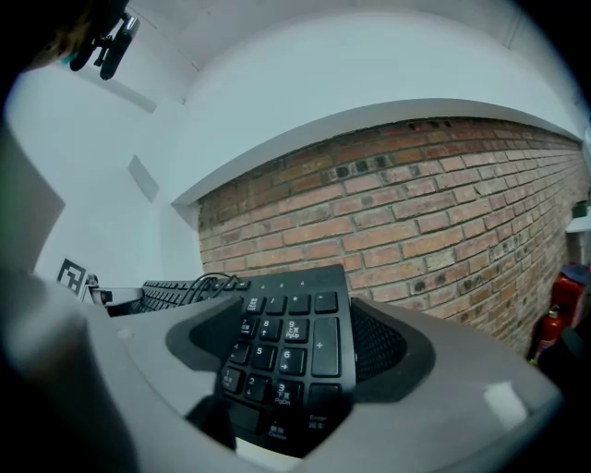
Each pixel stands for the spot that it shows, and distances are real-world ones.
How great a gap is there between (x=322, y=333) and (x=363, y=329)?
0.024m

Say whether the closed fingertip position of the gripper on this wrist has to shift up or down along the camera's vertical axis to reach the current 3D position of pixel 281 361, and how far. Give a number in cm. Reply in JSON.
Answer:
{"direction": "down", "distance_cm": 1.9}

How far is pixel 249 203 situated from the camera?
53.8cm

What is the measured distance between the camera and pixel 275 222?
493 mm

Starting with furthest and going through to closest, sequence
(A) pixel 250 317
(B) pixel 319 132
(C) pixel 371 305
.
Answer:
(B) pixel 319 132 > (A) pixel 250 317 > (C) pixel 371 305

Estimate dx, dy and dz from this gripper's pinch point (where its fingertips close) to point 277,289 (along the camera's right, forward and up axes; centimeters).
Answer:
(-0.7, -0.4, 1.0)

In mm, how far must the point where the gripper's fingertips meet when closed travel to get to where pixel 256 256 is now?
428

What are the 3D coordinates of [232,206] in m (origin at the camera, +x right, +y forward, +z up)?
(-0.276, 0.569, 0.115)

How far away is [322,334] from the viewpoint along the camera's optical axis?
7.0 cm

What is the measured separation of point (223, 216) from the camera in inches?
22.93

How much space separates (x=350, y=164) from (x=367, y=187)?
0.097 m

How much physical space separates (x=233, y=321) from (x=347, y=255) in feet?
1.257

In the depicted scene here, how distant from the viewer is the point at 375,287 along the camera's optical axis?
0.367 metres

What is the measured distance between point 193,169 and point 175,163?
171 millimetres

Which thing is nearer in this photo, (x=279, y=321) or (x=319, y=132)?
(x=279, y=321)

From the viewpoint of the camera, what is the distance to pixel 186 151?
0.466 m

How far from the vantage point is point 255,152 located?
400 mm

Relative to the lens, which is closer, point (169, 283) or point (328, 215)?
point (169, 283)

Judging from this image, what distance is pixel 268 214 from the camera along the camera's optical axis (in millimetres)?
505

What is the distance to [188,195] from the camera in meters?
0.520

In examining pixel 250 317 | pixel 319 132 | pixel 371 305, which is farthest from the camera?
pixel 319 132

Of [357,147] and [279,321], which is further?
[357,147]

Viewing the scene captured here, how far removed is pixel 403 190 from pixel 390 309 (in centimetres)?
44.2

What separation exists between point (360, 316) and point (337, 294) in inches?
0.88

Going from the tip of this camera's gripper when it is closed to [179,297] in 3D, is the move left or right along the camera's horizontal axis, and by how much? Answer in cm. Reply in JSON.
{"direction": "left", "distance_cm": 12.1}

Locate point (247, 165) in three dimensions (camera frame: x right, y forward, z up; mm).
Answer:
(-171, 456, 239)

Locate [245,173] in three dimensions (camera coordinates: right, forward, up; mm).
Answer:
(-219, 558, 258)
